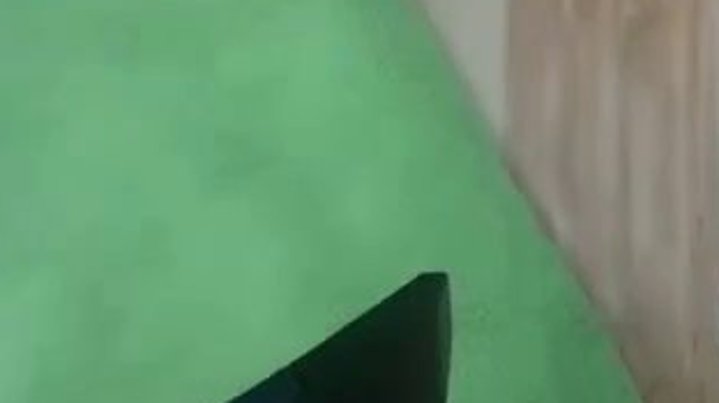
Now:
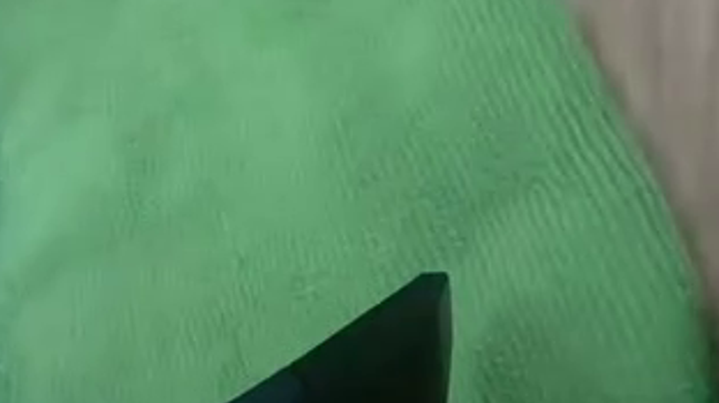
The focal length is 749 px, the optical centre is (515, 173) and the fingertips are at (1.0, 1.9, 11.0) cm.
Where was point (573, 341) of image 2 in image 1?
out of view
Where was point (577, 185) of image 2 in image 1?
[527, 317]
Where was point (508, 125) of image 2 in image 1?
[460, 269]
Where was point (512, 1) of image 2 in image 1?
[452, 154]
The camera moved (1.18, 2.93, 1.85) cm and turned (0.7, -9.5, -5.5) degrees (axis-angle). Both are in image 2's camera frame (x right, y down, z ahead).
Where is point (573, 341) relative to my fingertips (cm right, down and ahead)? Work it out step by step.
Same point in image 1: out of view, so can't triangulate
Estimated depth: about 11.6 cm
Right of the camera = (x - centre x) * depth / focal length = (573 - 515) * 11.6 / 749 = 0.9 cm
Down from the camera = (y - centre y) * depth / focal length = (341 - 173) * 11.6 / 749 = 2.6 cm
From the fingertips = (right, down, depth) - fingertips = (0.9, 2.6, 11.6) - (1.0, 1.9, 11.0) = (-0.1, 0.7, 0.6) cm
Between the fingers? yes
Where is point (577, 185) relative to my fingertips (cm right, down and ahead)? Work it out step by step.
Same point in image 1: (527, 317)
Lens distortion: small
With the camera's turn undone = (527, 317) rotated by (-0.7, 9.5, 5.5) degrees = (638, 335)
Disparity in y = 335 - 185 = 150 px
Pixels from centre = 335 - 173 = 162 px
Depth = (focal length * move down - pixels from centre * move ahead) / disparity = (749 * 2.93 - 162 * 1.85) / 150 = (2194.57 - 299.7) / 150 = 1894.87 / 150 = 12.6 cm
Right of the camera = (x - centre x) * depth / focal length = (577 - 515) * 12.6 / 749 = 1.0 cm
Down from the camera = (y - centre y) * depth / focal length = (185 - 173) * 12.6 / 749 = 0.2 cm
From the fingertips = (right, down, depth) - fingertips = (1.0, 0.2, 12.6) - (1.0, 1.9, 11.0) = (0.0, -1.7, 1.6) cm
Between the fingers? no
